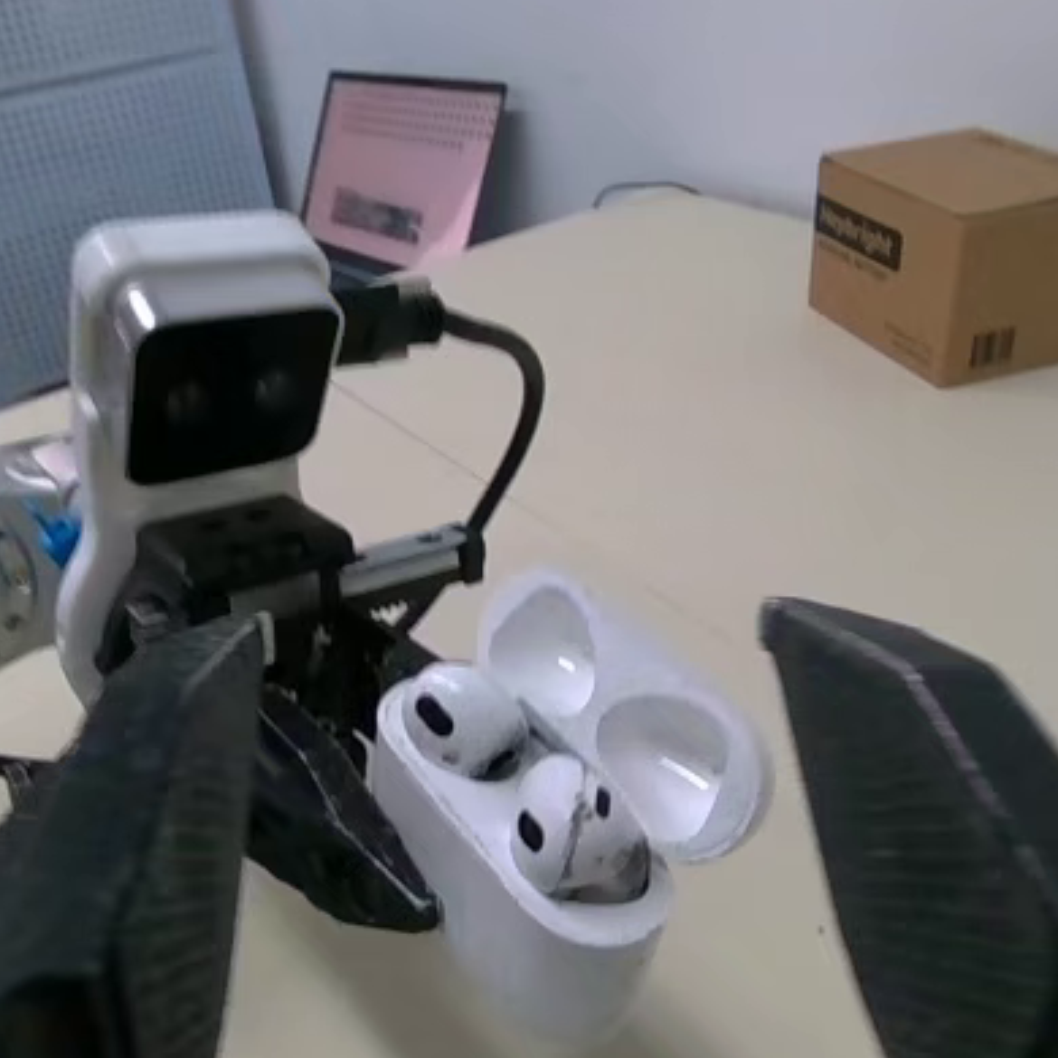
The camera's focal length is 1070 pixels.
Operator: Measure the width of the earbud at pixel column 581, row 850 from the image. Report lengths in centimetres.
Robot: 1.6 cm
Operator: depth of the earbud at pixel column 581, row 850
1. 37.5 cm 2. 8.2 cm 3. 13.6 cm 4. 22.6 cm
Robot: 3
